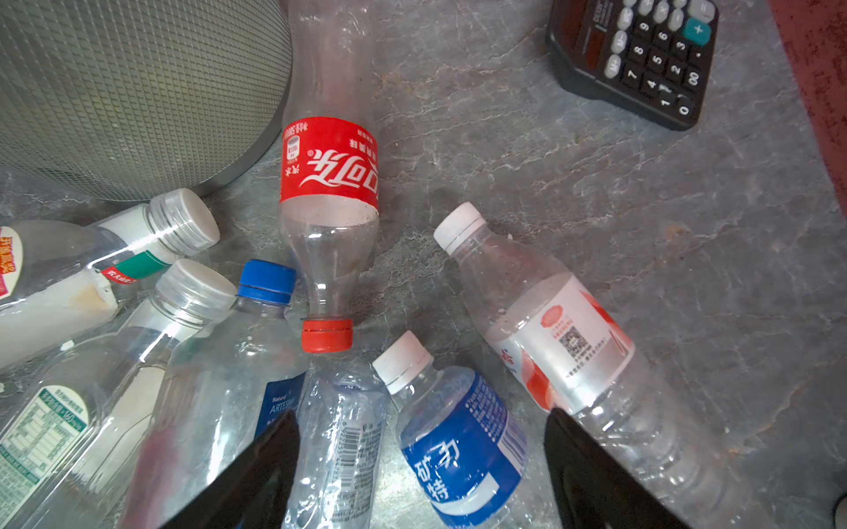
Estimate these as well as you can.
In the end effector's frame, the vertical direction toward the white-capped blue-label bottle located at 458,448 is down.
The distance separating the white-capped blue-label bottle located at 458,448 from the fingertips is 7cm.
